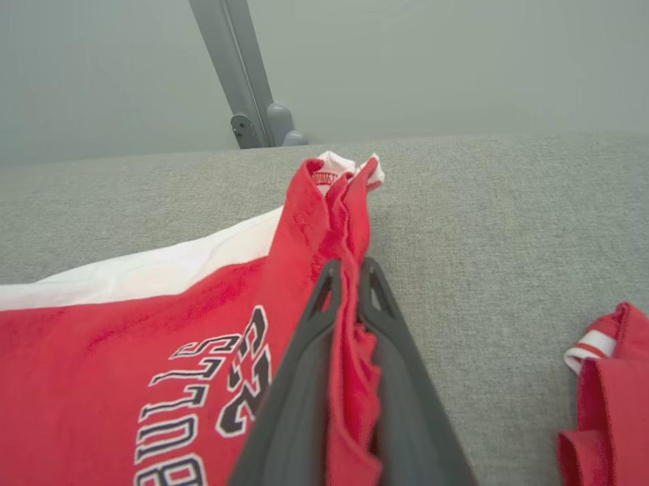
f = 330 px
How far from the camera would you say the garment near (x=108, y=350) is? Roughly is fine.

0.16 m.

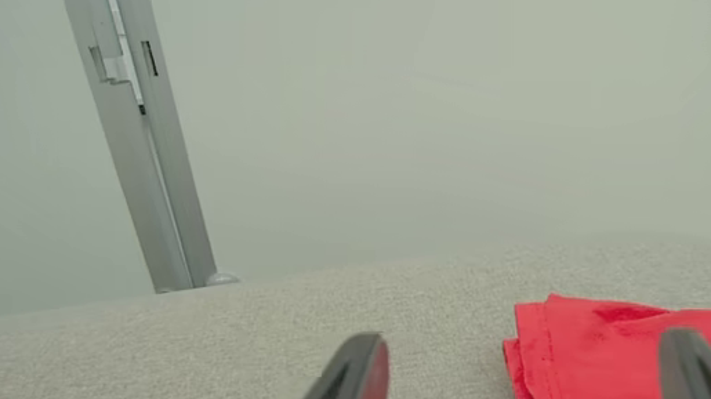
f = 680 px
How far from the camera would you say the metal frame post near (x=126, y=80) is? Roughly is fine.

0.77 m.

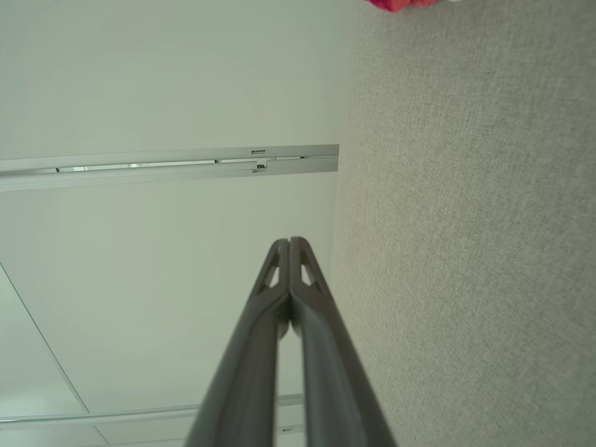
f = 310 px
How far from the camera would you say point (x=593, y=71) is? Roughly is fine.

0.12 m.

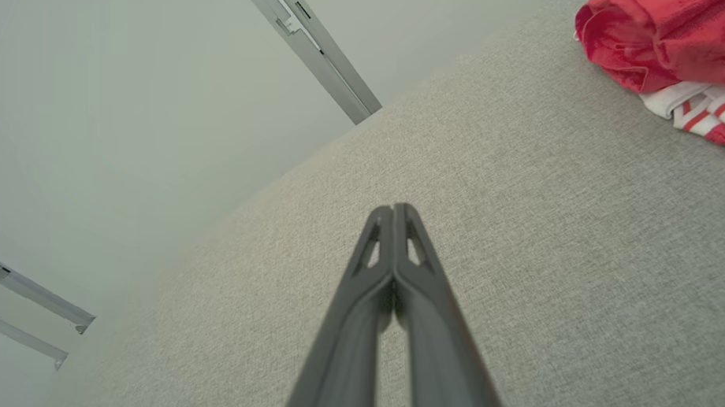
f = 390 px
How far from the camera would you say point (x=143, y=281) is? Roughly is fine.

0.60 m.

